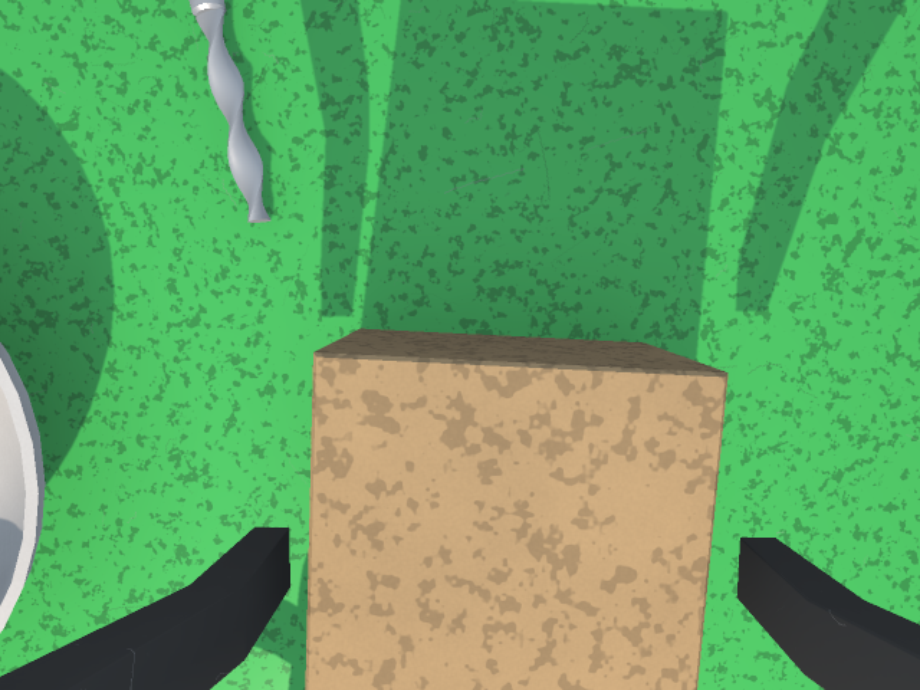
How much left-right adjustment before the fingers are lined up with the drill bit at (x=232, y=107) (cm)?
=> From here, 7.2 cm left.
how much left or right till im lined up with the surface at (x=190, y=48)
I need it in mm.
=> My estimate is 85 mm left.
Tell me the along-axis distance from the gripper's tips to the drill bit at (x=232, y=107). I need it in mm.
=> 30 mm ahead.
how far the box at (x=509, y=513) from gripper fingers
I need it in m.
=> That's about 0.023 m.
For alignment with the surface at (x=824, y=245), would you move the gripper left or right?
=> Going by the photo, right.
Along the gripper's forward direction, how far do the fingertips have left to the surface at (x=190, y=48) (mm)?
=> Around 37 mm forward.
